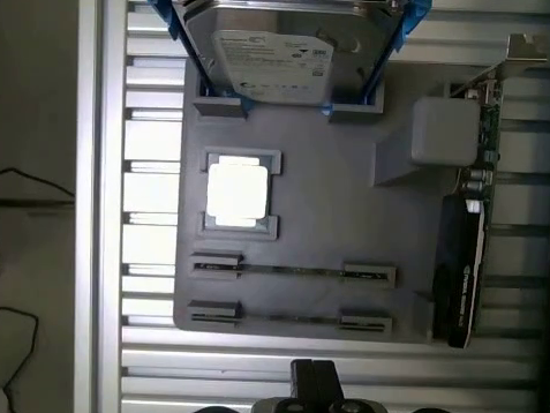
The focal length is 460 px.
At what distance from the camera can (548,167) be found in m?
0.339

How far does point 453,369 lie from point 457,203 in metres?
0.144

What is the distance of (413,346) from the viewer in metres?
0.339

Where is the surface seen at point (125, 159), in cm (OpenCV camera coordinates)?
(-11.5, -3.5, 35.1)

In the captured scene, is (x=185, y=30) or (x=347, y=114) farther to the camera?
(x=347, y=114)

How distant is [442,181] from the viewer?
333 mm

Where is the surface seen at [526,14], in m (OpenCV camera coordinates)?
(0.186, -0.142, 0.342)

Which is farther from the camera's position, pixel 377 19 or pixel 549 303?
pixel 549 303

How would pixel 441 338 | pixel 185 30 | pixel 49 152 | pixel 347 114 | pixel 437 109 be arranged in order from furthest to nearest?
pixel 49 152
pixel 347 114
pixel 441 338
pixel 185 30
pixel 437 109

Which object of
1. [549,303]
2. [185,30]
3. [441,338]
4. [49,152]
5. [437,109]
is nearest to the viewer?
[437,109]

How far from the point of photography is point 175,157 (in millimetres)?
348

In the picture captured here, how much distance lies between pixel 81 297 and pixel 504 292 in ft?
1.065

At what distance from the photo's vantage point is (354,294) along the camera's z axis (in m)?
0.332

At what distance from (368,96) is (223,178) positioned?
11.4cm

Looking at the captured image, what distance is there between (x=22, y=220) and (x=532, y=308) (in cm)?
123.3

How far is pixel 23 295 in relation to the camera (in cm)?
120.5

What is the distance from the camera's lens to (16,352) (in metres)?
1.200

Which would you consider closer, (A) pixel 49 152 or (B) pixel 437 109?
(B) pixel 437 109

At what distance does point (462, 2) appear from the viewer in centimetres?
34.4

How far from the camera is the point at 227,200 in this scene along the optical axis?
324 millimetres

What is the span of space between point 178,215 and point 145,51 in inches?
5.01

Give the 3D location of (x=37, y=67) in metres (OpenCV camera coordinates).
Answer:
(-0.612, -0.357, 1.192)

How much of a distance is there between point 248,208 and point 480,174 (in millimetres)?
152
